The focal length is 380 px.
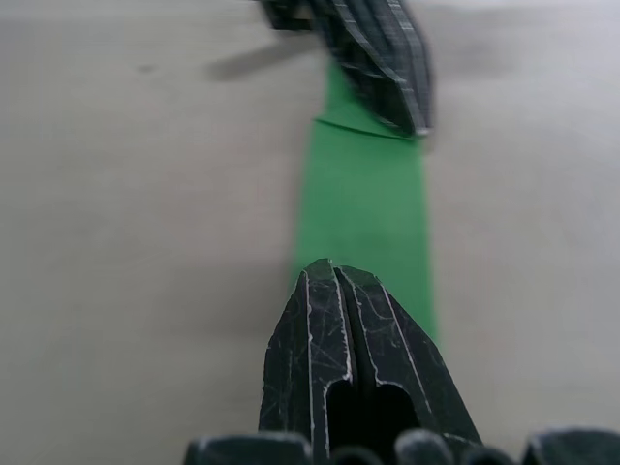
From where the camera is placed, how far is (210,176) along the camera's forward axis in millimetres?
113

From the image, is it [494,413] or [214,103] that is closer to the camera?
[494,413]

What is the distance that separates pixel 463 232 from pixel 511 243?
0.013 meters

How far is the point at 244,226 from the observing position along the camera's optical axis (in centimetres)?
10.5

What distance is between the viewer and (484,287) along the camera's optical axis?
9.6 centimetres

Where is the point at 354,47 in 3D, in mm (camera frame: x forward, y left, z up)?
(132, -15, 64)

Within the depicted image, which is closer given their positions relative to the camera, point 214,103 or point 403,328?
point 403,328

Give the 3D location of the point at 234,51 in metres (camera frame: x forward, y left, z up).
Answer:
(0.146, 0.029, 0.069)

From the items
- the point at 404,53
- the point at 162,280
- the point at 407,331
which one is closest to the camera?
the point at 407,331

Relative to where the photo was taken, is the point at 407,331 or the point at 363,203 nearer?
the point at 407,331

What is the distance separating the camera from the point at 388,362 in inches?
2.44

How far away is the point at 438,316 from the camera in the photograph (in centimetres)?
9.0

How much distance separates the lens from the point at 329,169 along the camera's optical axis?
0.118m

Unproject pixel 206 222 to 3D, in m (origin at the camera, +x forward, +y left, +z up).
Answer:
(0.105, 0.029, 0.002)

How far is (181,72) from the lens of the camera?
0.455ft

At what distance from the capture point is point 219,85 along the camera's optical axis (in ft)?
0.443

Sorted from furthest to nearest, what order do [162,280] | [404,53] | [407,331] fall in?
[404,53], [162,280], [407,331]

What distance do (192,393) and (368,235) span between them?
0.059 m

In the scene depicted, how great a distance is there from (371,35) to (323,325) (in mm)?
106

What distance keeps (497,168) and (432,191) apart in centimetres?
2.4

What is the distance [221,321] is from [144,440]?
27mm

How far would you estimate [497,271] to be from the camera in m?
0.099

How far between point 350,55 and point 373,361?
0.366 feet
